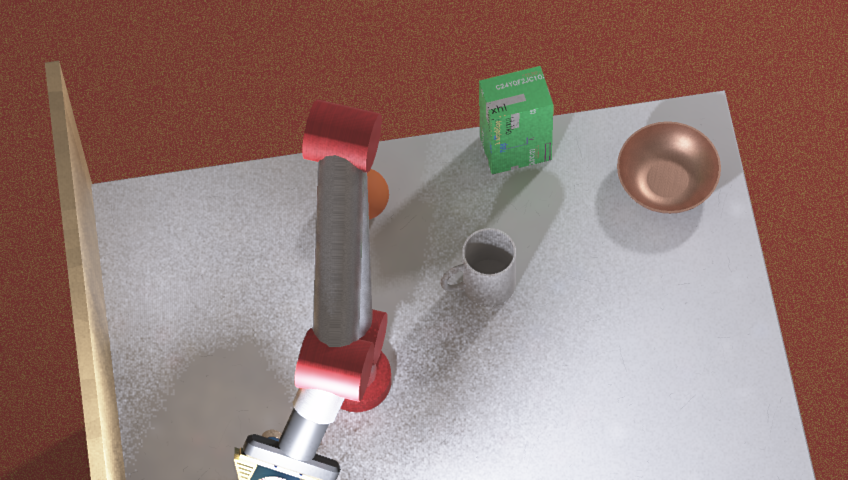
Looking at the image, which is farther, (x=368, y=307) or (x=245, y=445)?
(x=368, y=307)

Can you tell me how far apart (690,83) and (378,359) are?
4.405 ft

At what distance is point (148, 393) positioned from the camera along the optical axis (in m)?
4.144

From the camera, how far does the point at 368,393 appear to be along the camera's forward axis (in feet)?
13.445

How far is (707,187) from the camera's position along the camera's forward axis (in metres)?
4.249

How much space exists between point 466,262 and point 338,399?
580mm

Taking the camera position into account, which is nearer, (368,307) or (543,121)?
(368,307)

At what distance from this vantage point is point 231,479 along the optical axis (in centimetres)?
408.1

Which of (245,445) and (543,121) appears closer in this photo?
(245,445)

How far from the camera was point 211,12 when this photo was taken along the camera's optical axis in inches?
210.76

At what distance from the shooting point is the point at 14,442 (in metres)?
4.973

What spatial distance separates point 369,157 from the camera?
3.562 metres

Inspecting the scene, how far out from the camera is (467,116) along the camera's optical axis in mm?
5241

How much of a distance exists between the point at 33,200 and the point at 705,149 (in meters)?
1.440

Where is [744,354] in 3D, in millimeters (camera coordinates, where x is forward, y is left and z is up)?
(4150, -458, -164)

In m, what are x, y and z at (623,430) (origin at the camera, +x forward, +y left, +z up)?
(4.101, -0.282, -0.269)

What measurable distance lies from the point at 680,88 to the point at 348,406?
1384mm
